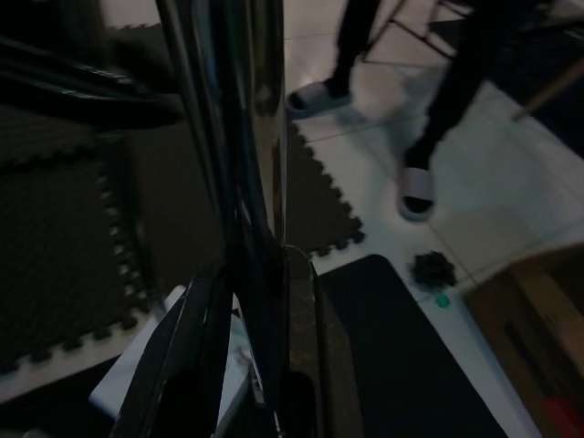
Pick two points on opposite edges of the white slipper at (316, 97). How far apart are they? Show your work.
Physical size ≈ 8.8 cm
Endpoints: (312, 83), (321, 111)
Size in pixels = sqrt((321 - 312)^2 + (111 - 83)^2) = 29 px
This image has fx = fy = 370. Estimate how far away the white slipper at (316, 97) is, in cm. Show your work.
Depth = focal length * physical size / size in pixels = 370 * 8.8 / 29 = 112.3 cm
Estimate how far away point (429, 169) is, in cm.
95.5
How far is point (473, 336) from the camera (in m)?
0.774
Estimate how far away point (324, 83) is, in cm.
110.6
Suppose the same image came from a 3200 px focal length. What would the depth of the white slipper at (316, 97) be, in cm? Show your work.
Depth = focal length * physical size / size in pixels = 3200 * 8.8 / 29 = 971.0 cm
